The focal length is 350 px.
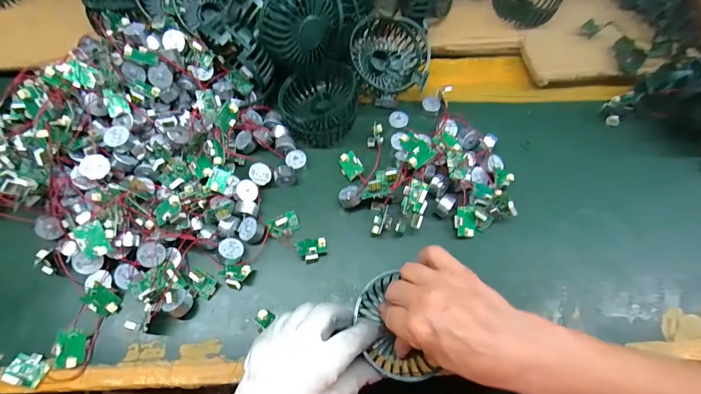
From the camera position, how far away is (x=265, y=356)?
0.832 ft

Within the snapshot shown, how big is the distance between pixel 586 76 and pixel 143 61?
53.4 centimetres

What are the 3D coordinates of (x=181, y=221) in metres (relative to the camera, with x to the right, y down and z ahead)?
(-0.158, 0.022, 0.323)

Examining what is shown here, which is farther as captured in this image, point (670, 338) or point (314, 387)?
point (670, 338)

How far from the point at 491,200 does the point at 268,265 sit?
236 millimetres

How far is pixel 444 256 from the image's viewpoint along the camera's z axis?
0.274 m

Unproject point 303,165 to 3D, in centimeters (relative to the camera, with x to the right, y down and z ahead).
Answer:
(-5.3, -3.6, 39.2)

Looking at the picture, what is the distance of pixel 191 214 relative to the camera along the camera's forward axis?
1.120 ft

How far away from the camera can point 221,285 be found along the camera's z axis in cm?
33.7

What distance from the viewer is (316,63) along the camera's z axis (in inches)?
16.06

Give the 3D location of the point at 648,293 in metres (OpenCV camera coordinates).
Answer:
(0.289, 0.093, 0.335)

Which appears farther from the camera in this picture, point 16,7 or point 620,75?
point 16,7

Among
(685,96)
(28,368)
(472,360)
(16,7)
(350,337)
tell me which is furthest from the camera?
(16,7)

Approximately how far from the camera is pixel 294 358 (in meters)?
0.249

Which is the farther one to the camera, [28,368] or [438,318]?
[28,368]

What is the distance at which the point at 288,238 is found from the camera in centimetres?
36.0

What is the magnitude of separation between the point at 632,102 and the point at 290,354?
0.508m

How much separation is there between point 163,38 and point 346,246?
1.036 feet

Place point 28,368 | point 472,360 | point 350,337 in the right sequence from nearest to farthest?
point 472,360
point 350,337
point 28,368

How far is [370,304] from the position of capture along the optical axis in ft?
1.059

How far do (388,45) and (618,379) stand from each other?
0.388 m

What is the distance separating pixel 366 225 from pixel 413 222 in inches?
2.05

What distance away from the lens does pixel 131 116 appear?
359 mm
